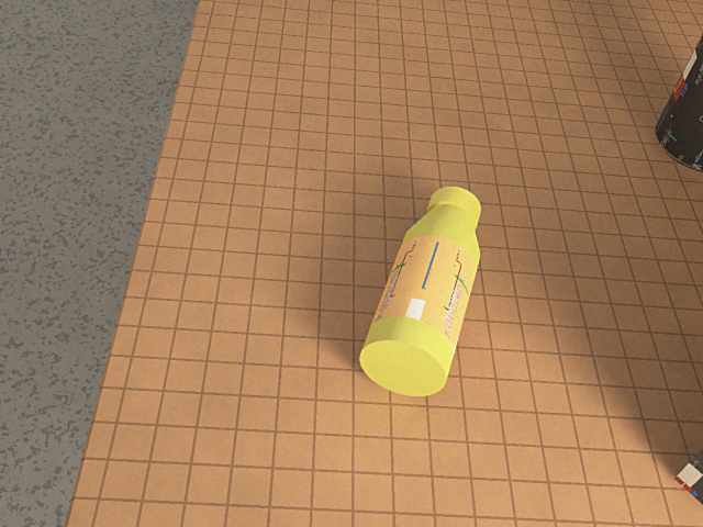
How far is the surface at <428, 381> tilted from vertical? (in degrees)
approx. 0 deg
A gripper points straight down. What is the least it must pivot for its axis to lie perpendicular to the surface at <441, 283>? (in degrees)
approx. 15 deg
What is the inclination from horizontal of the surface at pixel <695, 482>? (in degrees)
approx. 90 deg
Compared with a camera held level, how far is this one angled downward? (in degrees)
approx. 49 deg
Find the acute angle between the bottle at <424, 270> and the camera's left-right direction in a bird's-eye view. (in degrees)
approx. 72 deg
